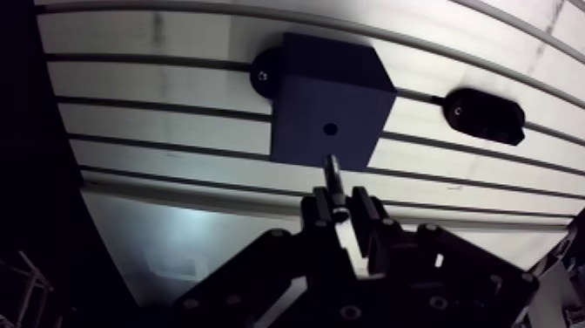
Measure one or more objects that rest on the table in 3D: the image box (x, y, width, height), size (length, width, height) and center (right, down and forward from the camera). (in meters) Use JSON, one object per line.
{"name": "black plastic part", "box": [442, 88, 83, 58], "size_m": [0.101, 0.037, 0.040], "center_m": [0.193, -0.046, 0.278]}

